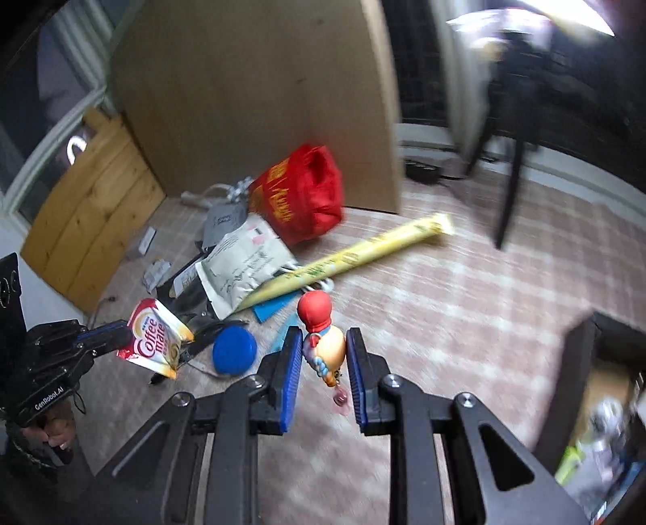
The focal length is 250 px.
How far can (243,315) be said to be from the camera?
256 millimetres

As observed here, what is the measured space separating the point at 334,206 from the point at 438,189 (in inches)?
5.35

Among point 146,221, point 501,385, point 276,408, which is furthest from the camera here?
point 146,221

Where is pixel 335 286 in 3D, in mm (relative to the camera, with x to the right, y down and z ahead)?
(12, 17, 249)

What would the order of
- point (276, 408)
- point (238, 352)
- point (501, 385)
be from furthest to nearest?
point (238, 352) → point (501, 385) → point (276, 408)

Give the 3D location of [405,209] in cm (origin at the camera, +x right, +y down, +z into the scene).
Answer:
(9.1, -6.6, 25.9)

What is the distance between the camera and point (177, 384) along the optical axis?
0.247 meters

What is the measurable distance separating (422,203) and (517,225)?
0.382 ft

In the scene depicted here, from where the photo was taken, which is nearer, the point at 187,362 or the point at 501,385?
the point at 501,385

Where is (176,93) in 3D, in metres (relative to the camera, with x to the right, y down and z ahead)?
(-0.235, -0.280, 0.269)

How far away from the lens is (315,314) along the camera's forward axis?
109 mm

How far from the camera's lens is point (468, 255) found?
0.710 ft

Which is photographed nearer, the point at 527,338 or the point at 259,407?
the point at 259,407

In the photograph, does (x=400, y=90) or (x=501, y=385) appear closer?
(x=501, y=385)

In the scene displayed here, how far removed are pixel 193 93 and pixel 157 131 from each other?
182 millimetres

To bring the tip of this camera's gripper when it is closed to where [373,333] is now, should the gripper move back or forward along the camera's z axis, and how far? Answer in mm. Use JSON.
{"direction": "forward", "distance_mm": 84}

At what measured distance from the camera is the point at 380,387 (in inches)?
3.04

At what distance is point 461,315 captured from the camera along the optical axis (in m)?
0.193

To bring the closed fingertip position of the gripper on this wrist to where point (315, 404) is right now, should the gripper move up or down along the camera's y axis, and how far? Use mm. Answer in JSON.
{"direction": "down", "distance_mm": 83}

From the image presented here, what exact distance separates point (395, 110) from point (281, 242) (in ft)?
0.553

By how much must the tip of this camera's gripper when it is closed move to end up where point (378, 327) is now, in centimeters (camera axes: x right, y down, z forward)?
(4.8, 1.6, 8.6)

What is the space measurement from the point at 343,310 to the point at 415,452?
0.188 m

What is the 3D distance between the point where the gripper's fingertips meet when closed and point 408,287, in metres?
0.125

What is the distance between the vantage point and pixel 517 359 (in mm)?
153

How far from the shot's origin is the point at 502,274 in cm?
19.5

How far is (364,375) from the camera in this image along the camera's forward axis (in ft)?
0.278

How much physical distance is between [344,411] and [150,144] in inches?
24.17
